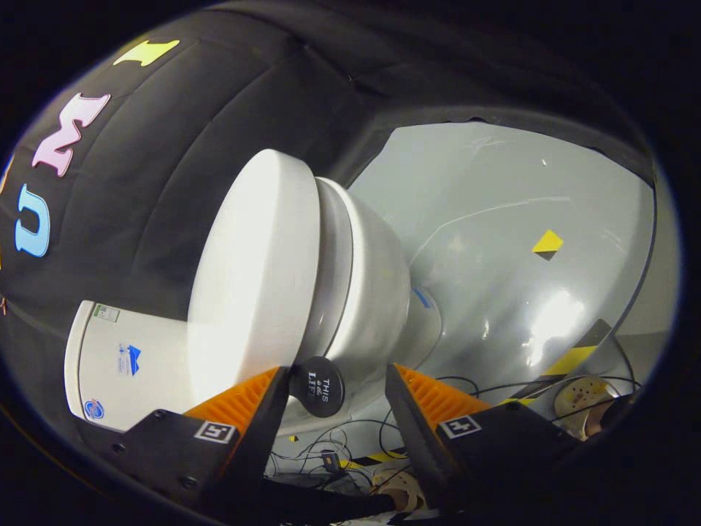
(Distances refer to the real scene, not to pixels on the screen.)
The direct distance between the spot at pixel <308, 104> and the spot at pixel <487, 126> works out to 24.8 inches.
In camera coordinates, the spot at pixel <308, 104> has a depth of 26.0 inches.
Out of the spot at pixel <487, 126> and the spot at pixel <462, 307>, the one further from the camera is the spot at pixel <487, 126>.
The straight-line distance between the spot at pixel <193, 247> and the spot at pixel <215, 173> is 12.8 inches.
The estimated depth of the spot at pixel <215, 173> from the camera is 25.2 inches.
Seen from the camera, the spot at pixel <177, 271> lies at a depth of 29.0 inches.
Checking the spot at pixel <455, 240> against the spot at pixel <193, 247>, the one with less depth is the spot at pixel <455, 240>.
